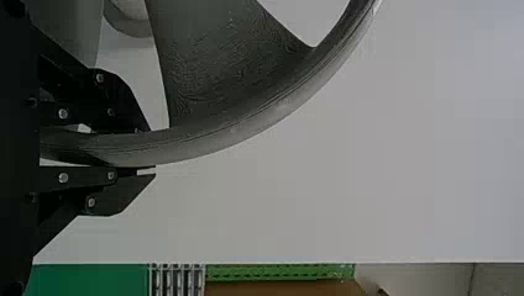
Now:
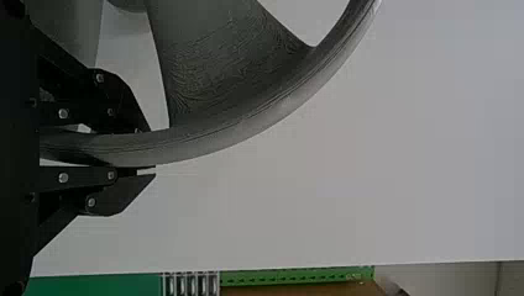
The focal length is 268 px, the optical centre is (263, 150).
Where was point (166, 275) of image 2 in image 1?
[152, 268]
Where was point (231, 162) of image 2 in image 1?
[216, 167]
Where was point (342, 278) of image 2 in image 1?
[325, 276]
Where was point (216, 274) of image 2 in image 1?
[202, 269]
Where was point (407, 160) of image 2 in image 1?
[374, 171]
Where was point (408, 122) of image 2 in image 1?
[376, 137]
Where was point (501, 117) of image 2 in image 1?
[458, 136]
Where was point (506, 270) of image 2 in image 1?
[480, 270]
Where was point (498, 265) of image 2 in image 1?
[473, 266]
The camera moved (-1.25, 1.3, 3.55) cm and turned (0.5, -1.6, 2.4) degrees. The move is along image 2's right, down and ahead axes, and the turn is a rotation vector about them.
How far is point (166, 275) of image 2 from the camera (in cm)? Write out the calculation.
Match in image 1: (152, 268)
Lens distortion: small
Corrected for the turn = (152, 268) rotated by (-0.5, 1.6, -2.4) degrees = (165, 274)
Shift in x = 165 - 166 = -1 px, too small to triangulate
Estimated depth: about 102.1 cm
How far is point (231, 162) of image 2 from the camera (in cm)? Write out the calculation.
Match in image 1: (216, 167)
Lens distortion: small
Corrected for the turn = (216, 167) rotated by (-0.5, 1.6, -2.4) degrees = (224, 171)
Shift in y = 171 - 162 = 9 px, too small to triangulate
Estimated depth: about 29.7 cm
